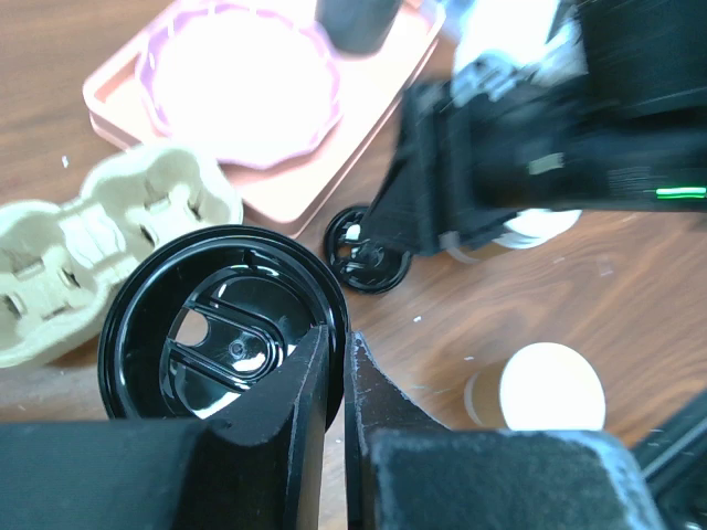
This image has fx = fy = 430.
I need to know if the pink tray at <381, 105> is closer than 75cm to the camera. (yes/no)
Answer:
Yes
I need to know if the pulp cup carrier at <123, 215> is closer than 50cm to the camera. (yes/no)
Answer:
Yes
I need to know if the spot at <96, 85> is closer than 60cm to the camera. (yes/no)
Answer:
Yes
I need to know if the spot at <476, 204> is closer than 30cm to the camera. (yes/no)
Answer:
Yes
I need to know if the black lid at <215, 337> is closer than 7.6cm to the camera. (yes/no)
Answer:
No
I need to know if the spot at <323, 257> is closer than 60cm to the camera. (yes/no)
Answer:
Yes
